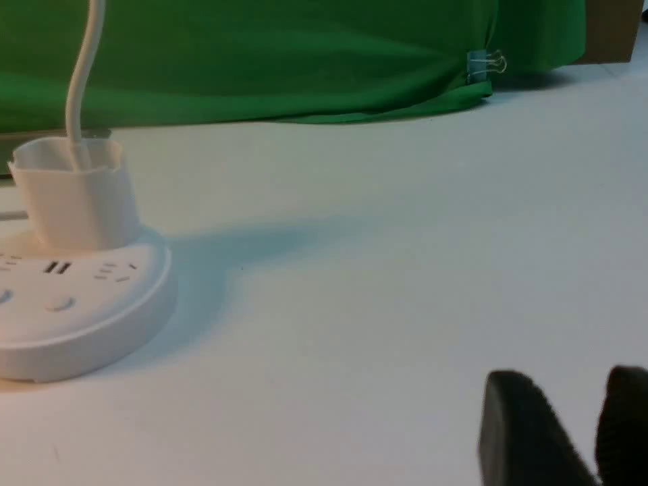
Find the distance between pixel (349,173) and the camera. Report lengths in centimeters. Approximately 51 centimeters
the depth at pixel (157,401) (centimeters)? Approximately 32 centimeters
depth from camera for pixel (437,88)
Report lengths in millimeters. Approximately 615 millimeters
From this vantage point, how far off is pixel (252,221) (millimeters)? Approximately 462 millimeters
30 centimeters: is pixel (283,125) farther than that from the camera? Yes
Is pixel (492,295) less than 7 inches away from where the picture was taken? No
